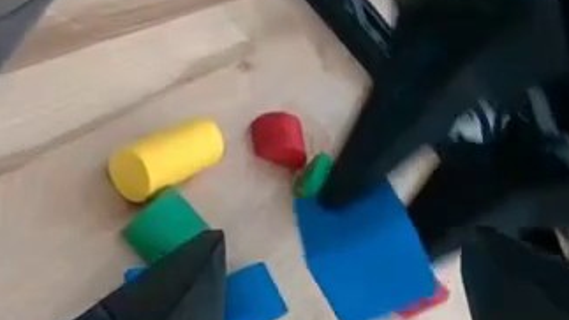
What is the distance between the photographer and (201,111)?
36.7 cm

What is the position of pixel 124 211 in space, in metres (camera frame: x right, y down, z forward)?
(-0.081, 0.026, 0.289)

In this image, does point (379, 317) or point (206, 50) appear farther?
point (206, 50)

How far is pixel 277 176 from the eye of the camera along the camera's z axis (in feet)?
1.250

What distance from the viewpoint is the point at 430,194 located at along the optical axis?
201 mm

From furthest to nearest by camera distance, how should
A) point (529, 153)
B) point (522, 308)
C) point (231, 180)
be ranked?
point (231, 180) → point (529, 153) → point (522, 308)

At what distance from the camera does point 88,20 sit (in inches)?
13.64

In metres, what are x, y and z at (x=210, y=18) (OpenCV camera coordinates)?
(-0.056, -0.107, 0.430)

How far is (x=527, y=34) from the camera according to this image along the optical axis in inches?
5.97

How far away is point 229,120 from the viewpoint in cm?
38.0

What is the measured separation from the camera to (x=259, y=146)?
37.6 cm

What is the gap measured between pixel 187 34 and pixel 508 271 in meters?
0.350

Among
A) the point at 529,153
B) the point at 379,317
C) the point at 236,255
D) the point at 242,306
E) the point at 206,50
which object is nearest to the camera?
the point at 379,317

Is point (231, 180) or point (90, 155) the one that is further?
point (231, 180)

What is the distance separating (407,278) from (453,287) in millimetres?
317

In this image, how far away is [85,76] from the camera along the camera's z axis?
0.320 m

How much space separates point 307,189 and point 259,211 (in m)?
0.036

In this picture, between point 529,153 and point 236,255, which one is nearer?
point 529,153

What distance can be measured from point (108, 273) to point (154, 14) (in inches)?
7.73

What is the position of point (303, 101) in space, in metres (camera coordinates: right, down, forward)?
(0.015, -0.047, 0.451)

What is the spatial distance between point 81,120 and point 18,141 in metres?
0.038

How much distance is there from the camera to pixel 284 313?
29.8 cm

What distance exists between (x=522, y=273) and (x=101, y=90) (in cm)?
28.3
